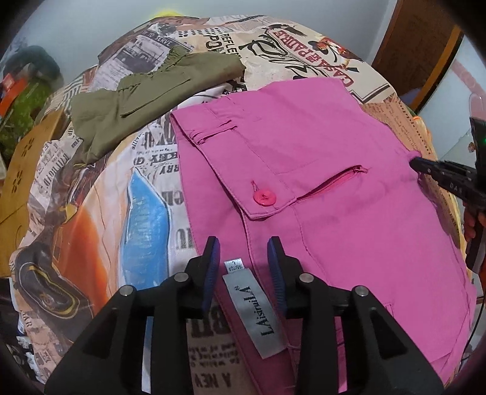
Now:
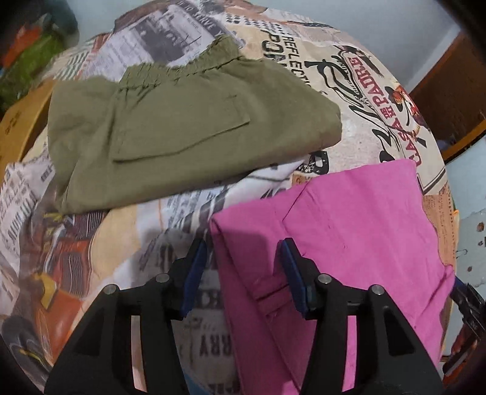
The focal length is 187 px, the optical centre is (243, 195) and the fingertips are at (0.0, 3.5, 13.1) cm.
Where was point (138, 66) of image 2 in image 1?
[127, 77]
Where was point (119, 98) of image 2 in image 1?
[119, 95]
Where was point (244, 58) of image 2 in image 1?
[189, 54]
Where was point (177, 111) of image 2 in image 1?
[154, 88]
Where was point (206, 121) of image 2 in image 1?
[168, 86]
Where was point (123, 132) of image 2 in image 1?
[125, 106]
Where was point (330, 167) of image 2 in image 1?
[249, 90]
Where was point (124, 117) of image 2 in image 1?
[123, 102]
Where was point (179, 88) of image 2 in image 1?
[153, 80]
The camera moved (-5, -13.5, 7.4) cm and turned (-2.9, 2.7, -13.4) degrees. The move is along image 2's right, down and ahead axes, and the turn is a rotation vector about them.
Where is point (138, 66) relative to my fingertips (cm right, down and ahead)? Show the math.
Match in image 1: (127, 77)
Lens distortion: too large to triangulate
Depth by eye ~ 16.6 cm
Right of the camera ~ -13.3 cm
Down from the camera ~ -16.4 cm
From the fingertips = (right, down, depth) - fingertips = (-13.3, -16.4, 16.6) - (0.0, 3.5, 13.1) = (-13.3, -19.9, 3.5) cm
Between the fingers? no
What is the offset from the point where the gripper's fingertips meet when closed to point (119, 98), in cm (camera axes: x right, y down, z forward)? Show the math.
Match in image 1: (119, 95)
Lens distortion: too large to triangulate
Depth by eye ~ 15.5 cm
Right of the camera ~ -14.0 cm
Down from the camera ~ -11.0 cm
From the fingertips = (right, down, depth) - fingertips = (-14.0, -11.0, 15.5) - (0.0, 3.5, 13.1) = (-14.0, -14.5, 2.4) cm
Between the fingers? no
